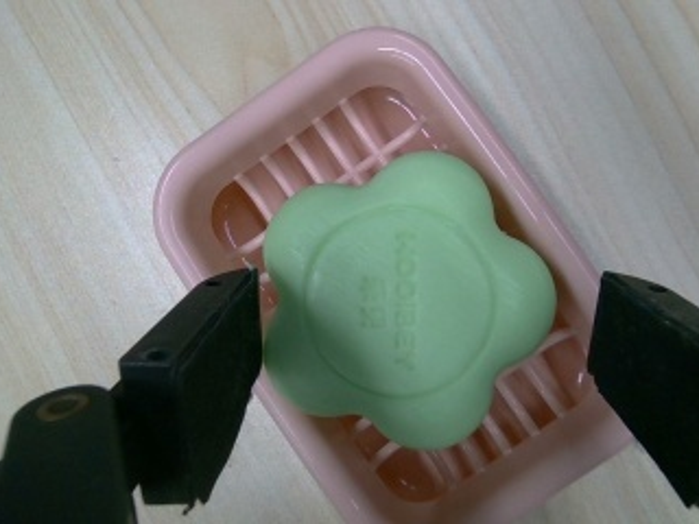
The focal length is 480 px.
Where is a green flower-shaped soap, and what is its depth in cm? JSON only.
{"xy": [416, 293], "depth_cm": 9.4}
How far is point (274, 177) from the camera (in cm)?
13.1
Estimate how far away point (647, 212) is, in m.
0.141
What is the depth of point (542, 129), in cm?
14.4
